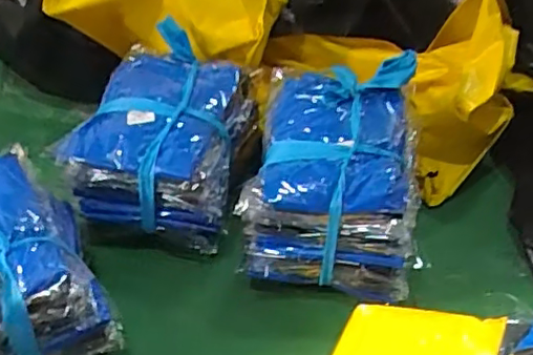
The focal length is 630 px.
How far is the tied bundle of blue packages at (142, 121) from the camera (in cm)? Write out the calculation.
Edges: (176, 22), (116, 228)
Physical size ≈ 33.5 cm
Apparent size = sqrt((176 - 116)^2 + (228 - 22)^2) = 215 px
Distance from the camera = focal length * physical size / apparent size = 630 * 33.5 / 215 = 98.2 cm
